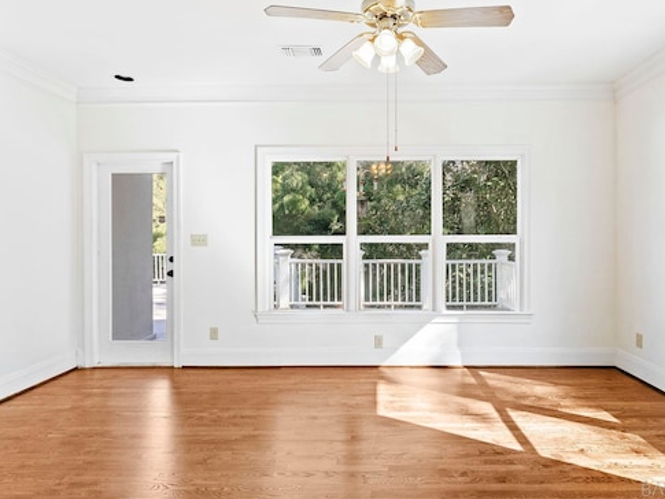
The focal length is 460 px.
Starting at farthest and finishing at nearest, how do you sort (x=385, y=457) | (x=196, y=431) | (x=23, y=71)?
1. (x=23, y=71)
2. (x=196, y=431)
3. (x=385, y=457)

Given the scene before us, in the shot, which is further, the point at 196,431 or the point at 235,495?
the point at 196,431

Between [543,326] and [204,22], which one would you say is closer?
[204,22]

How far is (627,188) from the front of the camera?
4011 mm

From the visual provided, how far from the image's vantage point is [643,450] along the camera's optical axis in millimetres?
2538

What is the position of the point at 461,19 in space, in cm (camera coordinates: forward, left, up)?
(219, -63, 112)

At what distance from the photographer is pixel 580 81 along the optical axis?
411 cm

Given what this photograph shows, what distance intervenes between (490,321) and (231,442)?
8.58 ft

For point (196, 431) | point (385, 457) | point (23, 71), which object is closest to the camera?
point (385, 457)

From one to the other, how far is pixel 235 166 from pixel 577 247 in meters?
3.38

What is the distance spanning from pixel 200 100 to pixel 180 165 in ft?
2.12

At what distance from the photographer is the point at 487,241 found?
4383 millimetres

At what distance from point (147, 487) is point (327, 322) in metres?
2.32

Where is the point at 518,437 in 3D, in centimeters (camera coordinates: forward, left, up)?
(278, -114, -115)

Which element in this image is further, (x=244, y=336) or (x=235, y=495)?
(x=244, y=336)

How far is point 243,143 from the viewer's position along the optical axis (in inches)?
179

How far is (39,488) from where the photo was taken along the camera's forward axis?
2448 millimetres

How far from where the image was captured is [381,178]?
451 cm

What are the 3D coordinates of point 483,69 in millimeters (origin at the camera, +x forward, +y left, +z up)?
(3863, -1297, 1549)

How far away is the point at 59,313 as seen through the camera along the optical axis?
4489mm

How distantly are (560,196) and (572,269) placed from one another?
705 millimetres

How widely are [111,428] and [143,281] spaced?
1.83 m

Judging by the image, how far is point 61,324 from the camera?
4.52 meters
